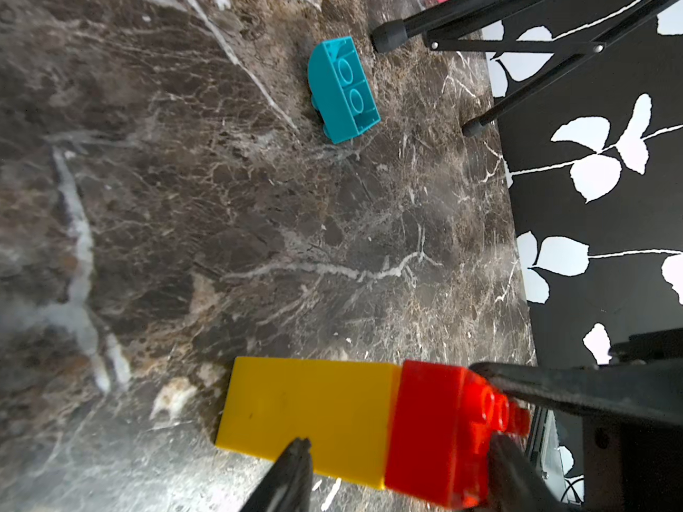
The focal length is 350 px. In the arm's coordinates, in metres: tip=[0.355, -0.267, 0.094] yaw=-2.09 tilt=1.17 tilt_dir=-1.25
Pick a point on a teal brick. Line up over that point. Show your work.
Teal brick: at (342, 89)
Going straight down, the gripper lands at: (393, 451)
Gap right in the image ≈ 0.044 m, ignoring height (the point only appears left of the landing spot because of the viewpoint)
Gap up in the image ≈ 0.168 m
Image right, in the arm's axes = (cos(yaw), sin(yaw)) = (cos(-2.09), sin(-2.09)) = (-0.496, -0.868)
Image up, in the arm's axes = (-sin(yaw), cos(yaw)) = (0.868, -0.496)
Move = gap right × image right + gap up × image up = 0.044 × (-0.496, -0.868) + 0.168 × (0.868, -0.496) = (0.124, -0.122) m
Goal = tip + move = (0.355, -0.267) + (0.124, -0.122) = (0.479, -0.389) m
Distance to move = √(0.124² + (-0.122)²) = 0.174 m
Lined up before moving (within 0.02 m)? 0.174 ≥ 0.02, so no
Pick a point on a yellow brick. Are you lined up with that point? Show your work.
Yellow brick: at (311, 414)
Going straight down, the gripper lands at: (393, 451)
Gap right in the image ≈ 0.000 m
Gap up in the image ≈ 0.007 m
Image right, in the arm's axes = (cos(yaw), sin(yaw)) = (cos(-2.09), sin(-2.09)) = (-0.496, -0.868)
Image up, in the arm's axes = (-sin(yaw), cos(yaw)) = (0.868, -0.496)
Move = gap right × image right + gap up × image up = 0.000 × (-0.496, -0.868) + 0.007 × (0.868, -0.496) = (0.006, -0.003) m
Goal = tip + move = (0.355, -0.267) + (0.006, -0.003) = (0.361, -0.270) m
Distance to move = √(0.006² + (-0.003)²) = 0.007 m
Lined up (within 0.02 m)? 0.007 < 0.02, so yes
